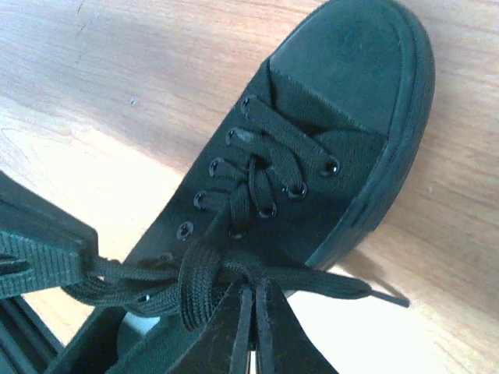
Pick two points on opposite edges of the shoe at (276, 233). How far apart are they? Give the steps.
Actual span ~ 9.7 cm
Endpoints: (195, 161), (350, 298)
Span in the image = sqrt((350 - 195)**2 + (298 - 161)**2) = 207 px
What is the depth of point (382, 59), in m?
0.115
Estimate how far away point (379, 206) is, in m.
0.130
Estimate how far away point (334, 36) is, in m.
0.124
